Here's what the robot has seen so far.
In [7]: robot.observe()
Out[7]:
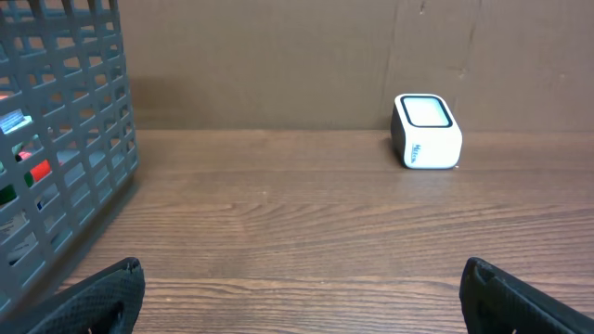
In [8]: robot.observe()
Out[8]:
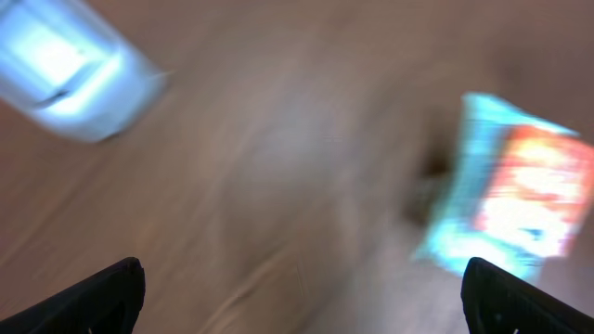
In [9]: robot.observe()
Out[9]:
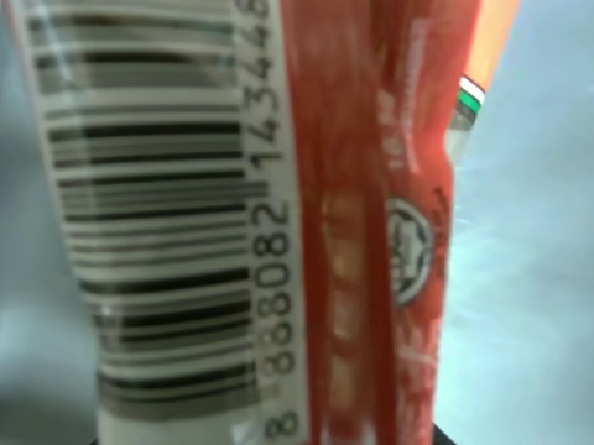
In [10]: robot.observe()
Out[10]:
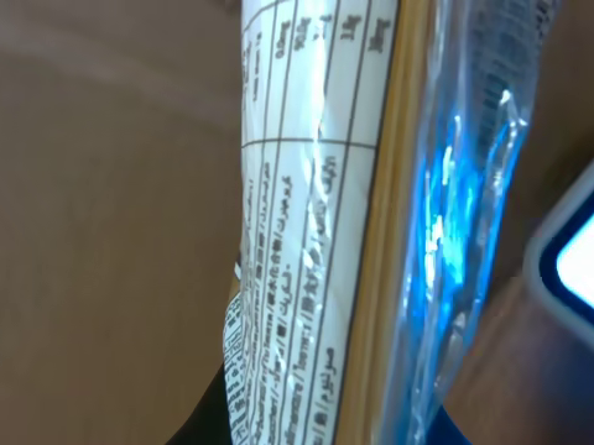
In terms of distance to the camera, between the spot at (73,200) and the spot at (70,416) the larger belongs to the spot at (70,416).
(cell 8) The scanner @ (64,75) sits twenty-seven centimetres from the camera.
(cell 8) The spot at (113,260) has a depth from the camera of thirty-three centimetres.
